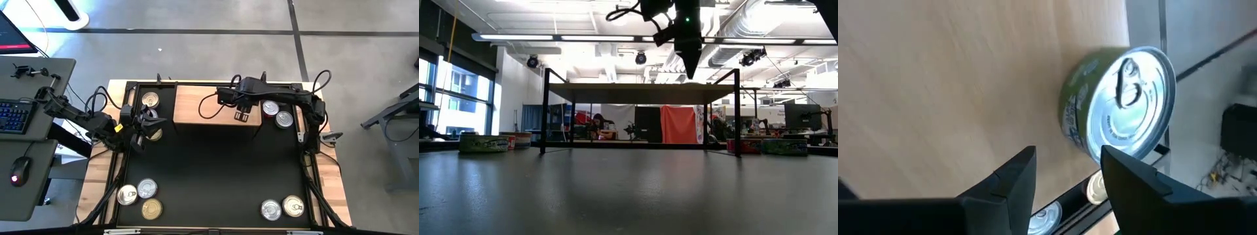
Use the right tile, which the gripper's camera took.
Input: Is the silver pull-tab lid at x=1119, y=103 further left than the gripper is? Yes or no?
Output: no
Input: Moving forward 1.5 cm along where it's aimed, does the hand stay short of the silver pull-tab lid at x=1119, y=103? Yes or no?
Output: yes
